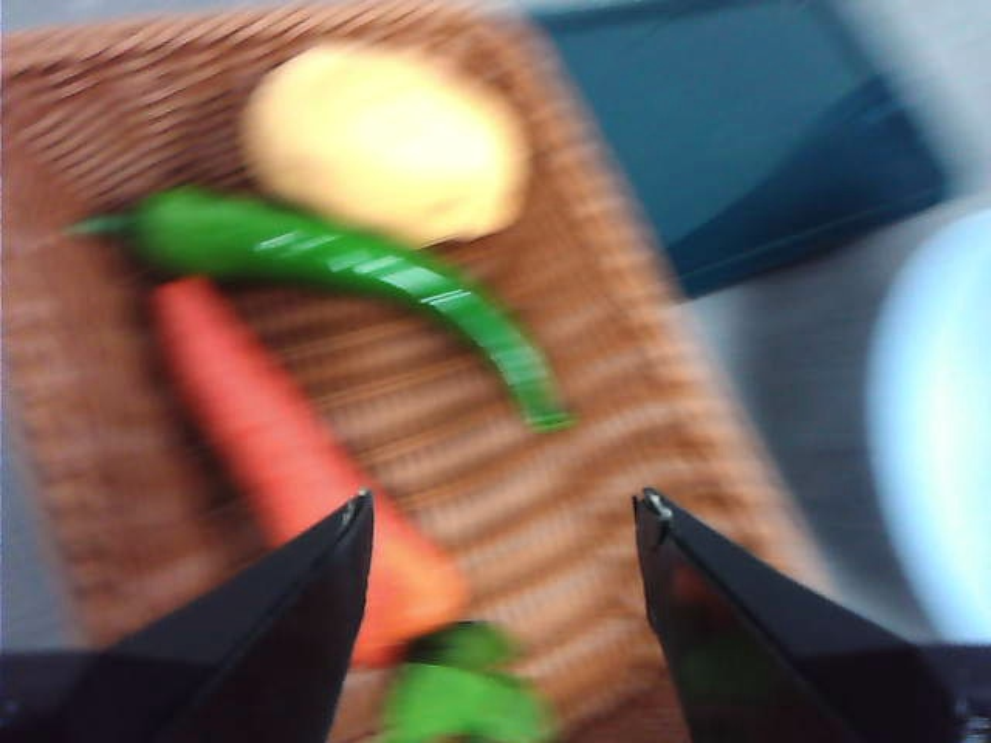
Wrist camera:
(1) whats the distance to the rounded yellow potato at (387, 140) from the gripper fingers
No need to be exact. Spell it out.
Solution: Fifteen centimetres
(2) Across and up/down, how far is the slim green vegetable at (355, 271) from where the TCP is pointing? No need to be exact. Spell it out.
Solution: Left: five centimetres, then up: two centimetres
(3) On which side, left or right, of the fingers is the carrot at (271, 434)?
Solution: Left
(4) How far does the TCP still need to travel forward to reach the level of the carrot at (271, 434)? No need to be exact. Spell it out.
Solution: Nine centimetres
